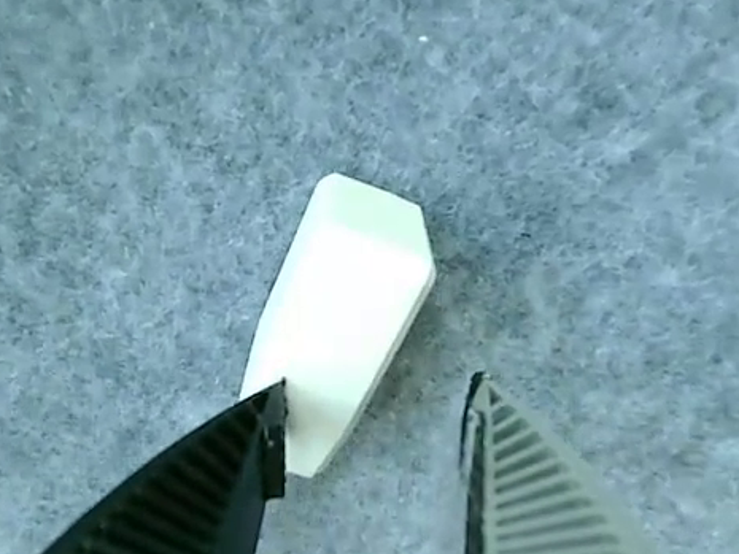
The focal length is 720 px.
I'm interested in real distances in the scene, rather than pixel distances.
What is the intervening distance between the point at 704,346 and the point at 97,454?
0.457ft

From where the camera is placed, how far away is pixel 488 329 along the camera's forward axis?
0.156m

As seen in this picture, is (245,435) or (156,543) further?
(245,435)

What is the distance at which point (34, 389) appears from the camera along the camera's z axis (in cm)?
15.8

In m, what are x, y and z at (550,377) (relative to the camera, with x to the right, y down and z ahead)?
(0.040, 0.022, 0.161)

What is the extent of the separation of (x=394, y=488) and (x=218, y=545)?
3.25 inches

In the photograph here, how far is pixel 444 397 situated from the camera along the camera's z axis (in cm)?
16.1

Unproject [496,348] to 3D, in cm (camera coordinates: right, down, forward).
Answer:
(2.8, 1.6, 15.8)

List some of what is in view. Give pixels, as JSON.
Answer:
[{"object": "desk", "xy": [641, 116]}]

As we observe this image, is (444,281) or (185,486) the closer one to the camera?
(185,486)

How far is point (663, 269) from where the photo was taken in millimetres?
152

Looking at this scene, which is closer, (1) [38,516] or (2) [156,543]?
(2) [156,543]

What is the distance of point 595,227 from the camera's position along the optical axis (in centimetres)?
14.9

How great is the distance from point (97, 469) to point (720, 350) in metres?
0.144

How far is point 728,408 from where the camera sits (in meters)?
0.165

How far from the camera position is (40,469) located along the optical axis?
16.7cm

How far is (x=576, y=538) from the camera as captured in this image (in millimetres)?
91
